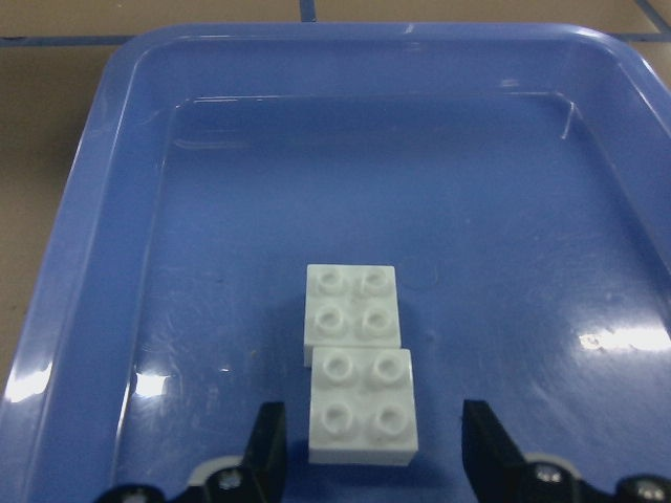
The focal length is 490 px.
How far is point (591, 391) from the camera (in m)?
0.174
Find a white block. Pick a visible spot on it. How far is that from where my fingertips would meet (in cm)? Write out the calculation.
Where the fingertips would meet: at (373, 427), depth ≈ 16.0 cm
White block: at (362, 400), depth ≈ 14.8 cm
Forward = object depth − fingertip depth = 14.8 − 16.0 = -1.2 cm
Right of the fingertips ≈ -0.4 cm
Down from the fingertips ≈ -1.2 cm
Total distance = √(forward² + right² + down²) = √((-1.2)² + (-0.4)² + (-1.2)²) = 1.7 cm
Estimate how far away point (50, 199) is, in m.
0.218
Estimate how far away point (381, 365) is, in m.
0.155
